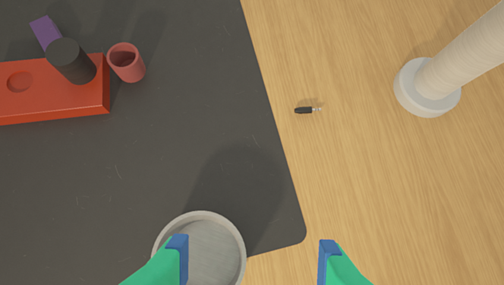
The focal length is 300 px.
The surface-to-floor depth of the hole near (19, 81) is 0.3 cm.
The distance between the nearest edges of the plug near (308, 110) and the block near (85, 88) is 25.7 cm.
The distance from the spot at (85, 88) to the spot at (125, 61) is 7.0 cm.
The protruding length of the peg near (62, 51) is 4.7 cm.
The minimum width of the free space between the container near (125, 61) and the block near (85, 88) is 1.1 cm.
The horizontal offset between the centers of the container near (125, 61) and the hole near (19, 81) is 13.9 cm.
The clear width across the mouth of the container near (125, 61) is 3.5 cm.
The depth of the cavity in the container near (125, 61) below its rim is 3.3 cm.
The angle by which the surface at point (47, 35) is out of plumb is 90 deg.
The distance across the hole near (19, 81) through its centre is 3.4 cm.
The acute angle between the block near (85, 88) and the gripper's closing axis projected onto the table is 10 deg.
